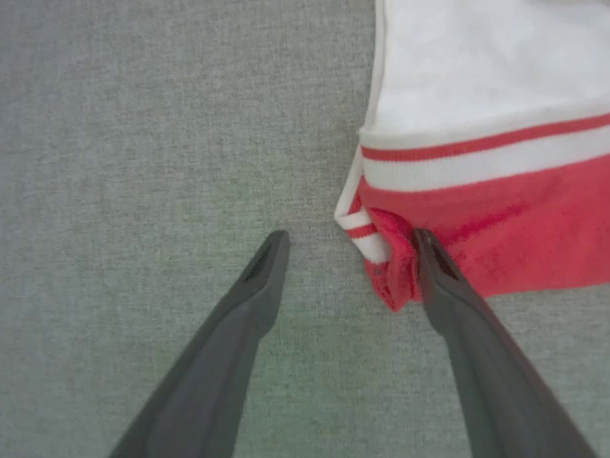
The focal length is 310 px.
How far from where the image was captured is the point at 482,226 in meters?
0.093

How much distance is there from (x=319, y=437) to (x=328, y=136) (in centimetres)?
10.5

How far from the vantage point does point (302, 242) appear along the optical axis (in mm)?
107

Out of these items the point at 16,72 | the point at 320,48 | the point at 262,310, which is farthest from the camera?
the point at 16,72

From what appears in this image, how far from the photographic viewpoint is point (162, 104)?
11.8 cm

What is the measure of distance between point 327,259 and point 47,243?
0.114 m

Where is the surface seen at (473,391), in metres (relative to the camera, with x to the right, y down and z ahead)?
(0.035, 0.034, 0.061)

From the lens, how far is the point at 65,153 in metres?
0.129

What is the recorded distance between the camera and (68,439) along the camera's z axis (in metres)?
0.134

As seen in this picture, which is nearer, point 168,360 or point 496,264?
point 496,264

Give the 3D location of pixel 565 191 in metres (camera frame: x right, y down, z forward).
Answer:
(0.079, -0.011, 0.084)

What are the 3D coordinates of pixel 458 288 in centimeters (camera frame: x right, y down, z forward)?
(3.9, 1.5, 7.6)

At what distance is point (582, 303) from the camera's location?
8.8 cm

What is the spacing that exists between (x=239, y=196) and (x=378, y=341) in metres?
0.069

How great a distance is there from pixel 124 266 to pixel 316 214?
0.250 ft

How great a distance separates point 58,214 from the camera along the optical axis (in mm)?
130

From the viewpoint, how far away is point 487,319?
2.62 inches

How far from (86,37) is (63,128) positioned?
3.8 centimetres

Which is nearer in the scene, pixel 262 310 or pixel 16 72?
pixel 262 310

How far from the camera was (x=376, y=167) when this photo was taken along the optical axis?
3.63 inches

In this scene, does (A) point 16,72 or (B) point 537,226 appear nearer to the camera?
(B) point 537,226

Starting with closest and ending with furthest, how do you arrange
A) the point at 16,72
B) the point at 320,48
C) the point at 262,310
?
1. the point at 262,310
2. the point at 320,48
3. the point at 16,72

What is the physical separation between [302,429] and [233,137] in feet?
0.349
